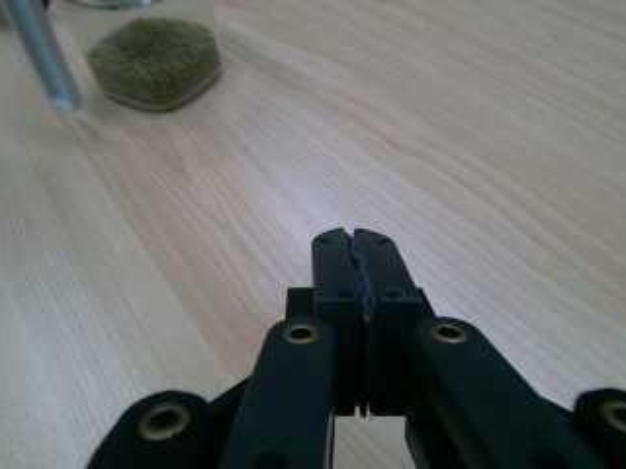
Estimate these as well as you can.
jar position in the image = (153, 63)
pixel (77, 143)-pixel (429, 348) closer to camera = Pixel (429, 348).
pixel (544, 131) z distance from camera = 0.261 metres.
